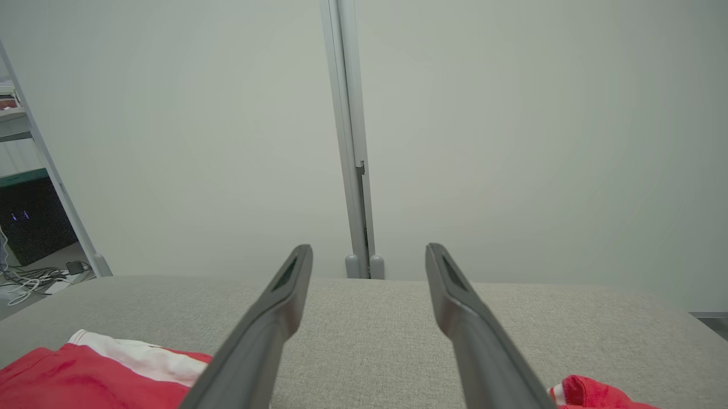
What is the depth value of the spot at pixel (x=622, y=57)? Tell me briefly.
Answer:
In this image, the depth of the spot at pixel (x=622, y=57) is roughly 51.3 centimetres.
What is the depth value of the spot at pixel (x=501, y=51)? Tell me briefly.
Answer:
In this image, the depth of the spot at pixel (x=501, y=51) is roughly 55.2 centimetres.
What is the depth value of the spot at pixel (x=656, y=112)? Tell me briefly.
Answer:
In this image, the depth of the spot at pixel (x=656, y=112) is roughly 53.3 centimetres.
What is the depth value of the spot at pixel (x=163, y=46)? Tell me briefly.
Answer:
In this image, the depth of the spot at pixel (x=163, y=46) is roughly 67.8 centimetres.
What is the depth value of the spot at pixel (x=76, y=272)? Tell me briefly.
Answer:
In this image, the depth of the spot at pixel (x=76, y=272) is roughly 130.3 centimetres.
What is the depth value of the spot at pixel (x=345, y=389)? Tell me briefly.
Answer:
In this image, the depth of the spot at pixel (x=345, y=389) is roughly 26.0 centimetres.
